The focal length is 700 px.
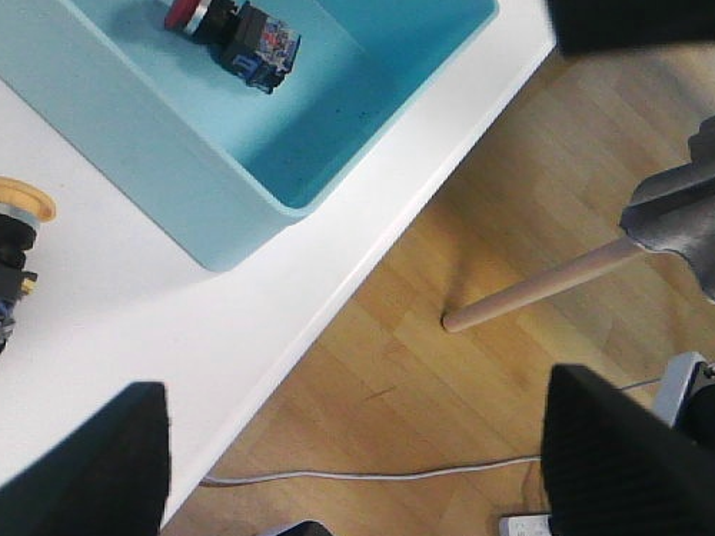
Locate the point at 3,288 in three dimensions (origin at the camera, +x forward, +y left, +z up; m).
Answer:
(0.303, 0.150, -0.008)

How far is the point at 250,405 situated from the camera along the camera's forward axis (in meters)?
0.372

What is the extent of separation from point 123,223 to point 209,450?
0.125m

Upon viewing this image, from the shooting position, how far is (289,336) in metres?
0.397

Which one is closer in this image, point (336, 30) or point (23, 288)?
point (23, 288)

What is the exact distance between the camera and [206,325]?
375mm

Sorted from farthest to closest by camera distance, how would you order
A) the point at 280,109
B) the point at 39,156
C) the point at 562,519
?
the point at 280,109 → the point at 39,156 → the point at 562,519

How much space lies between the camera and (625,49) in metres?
0.128

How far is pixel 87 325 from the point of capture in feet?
1.133

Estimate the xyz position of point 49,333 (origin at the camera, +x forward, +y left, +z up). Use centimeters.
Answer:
(33.5, 14.4, -3.1)

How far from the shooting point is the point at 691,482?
0.081m

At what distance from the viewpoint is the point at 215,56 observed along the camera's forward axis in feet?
1.416

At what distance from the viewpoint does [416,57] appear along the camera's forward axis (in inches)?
19.28

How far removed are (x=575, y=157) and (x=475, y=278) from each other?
59.3 centimetres

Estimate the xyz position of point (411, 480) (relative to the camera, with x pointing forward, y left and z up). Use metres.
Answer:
(1.344, -0.102, -0.401)

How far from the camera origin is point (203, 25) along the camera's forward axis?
0.413 metres

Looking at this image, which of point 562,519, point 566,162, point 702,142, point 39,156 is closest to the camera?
point 562,519

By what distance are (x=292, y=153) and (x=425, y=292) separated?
110.1 centimetres

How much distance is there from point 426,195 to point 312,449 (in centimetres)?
86.6

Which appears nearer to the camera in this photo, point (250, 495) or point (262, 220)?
point (262, 220)

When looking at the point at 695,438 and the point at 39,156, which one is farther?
the point at 695,438

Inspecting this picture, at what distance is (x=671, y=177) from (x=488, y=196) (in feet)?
2.763

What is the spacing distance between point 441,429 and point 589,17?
4.396ft
